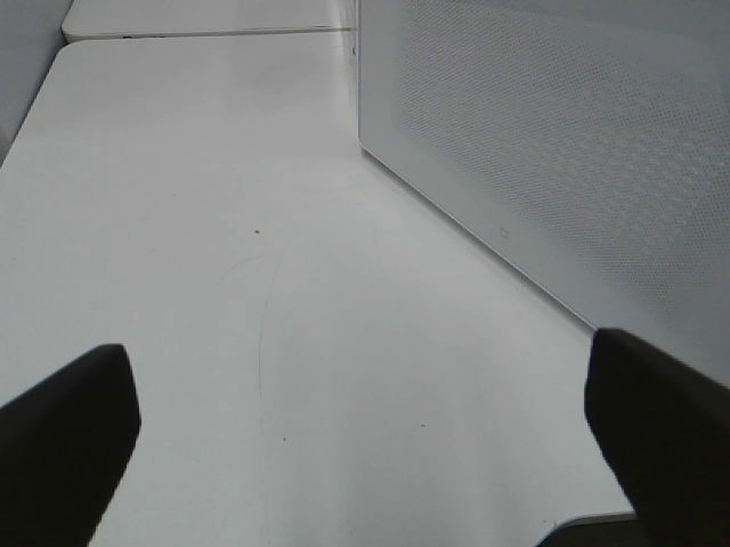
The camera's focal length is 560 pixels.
Taking depth into account, what's the distance between the surface at (574, 515) and the surface at (16, 429)?
A. 71.6 cm B. 15.1 cm C. 155.8 cm D. 32.9 cm
Answer: D
Is the camera closer to the surface at (268, 431) than to the surface at (241, 318)?
A. Yes B. No
Answer: A
Guess how far the surface at (574, 515) is from the lens.
A. 33.2 cm B. 49.4 cm
Answer: A
Hey, which is nearer the camera, the surface at (351, 103) or the surface at (355, 221)?
A. the surface at (355, 221) B. the surface at (351, 103)
Answer: A
Guess how far the surface at (100, 442) is from the lens.
A. 10.6 cm B. 7.3 cm
Answer: A
